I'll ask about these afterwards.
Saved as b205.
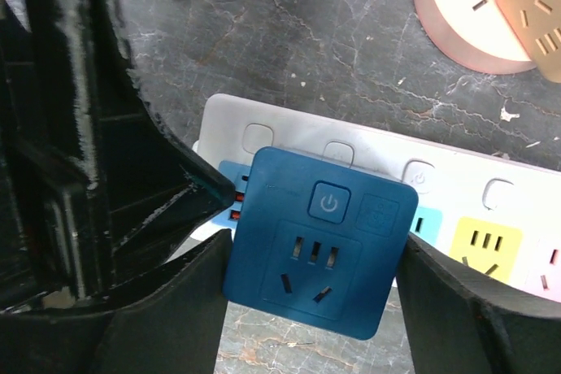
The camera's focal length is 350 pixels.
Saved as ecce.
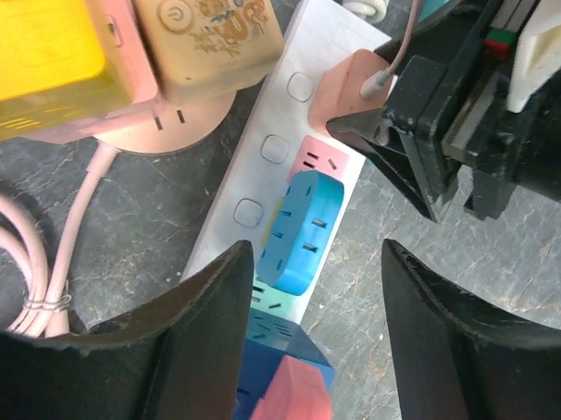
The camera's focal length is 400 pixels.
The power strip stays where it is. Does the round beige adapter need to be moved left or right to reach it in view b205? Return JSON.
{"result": "right"}
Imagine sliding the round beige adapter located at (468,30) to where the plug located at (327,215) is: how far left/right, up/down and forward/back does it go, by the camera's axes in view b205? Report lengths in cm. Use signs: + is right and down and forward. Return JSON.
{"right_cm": -6.9, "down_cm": 8.6, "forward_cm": -4.6}
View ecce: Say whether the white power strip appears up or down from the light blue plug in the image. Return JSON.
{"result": "up"}
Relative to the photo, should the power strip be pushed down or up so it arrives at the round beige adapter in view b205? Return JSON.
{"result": "up"}
